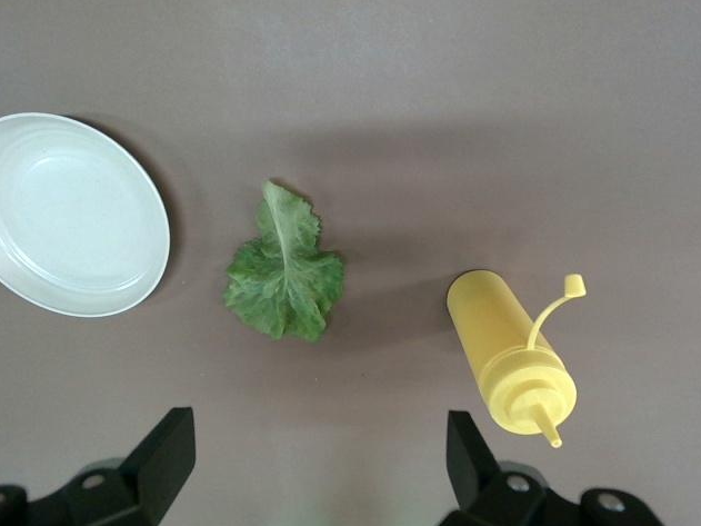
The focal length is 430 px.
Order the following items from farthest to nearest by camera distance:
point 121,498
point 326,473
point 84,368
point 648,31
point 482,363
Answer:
point 326,473 → point 84,368 → point 648,31 → point 482,363 → point 121,498

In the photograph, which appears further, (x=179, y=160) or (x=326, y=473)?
(x=326, y=473)

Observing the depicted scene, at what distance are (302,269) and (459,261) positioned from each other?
0.520 feet

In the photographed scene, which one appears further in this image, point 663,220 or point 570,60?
point 663,220

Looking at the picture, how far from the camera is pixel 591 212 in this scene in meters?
0.41

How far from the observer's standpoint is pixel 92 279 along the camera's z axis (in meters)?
0.45

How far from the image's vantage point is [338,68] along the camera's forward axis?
371mm

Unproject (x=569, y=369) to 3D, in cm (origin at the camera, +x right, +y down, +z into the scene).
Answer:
(25.0, 12.2, 48.6)

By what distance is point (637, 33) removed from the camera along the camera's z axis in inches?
13.96

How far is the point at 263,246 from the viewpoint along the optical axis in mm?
425

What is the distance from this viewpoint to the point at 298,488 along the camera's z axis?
567 mm

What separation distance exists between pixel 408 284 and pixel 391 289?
18 millimetres

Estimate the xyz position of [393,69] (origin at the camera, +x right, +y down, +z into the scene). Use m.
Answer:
(0.037, -0.167, 0.370)

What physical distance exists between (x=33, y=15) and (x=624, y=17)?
0.49 metres

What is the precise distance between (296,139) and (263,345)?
0.749 ft

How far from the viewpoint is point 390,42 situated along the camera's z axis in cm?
36.2

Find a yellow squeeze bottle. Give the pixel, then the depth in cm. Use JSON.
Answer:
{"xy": [509, 350], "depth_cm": 31.1}

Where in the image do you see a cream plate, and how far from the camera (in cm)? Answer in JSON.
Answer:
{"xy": [74, 217], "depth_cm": 42.3}

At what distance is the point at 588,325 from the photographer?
463 mm

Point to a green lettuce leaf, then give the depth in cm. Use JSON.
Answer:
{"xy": [281, 275], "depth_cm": 42.8}
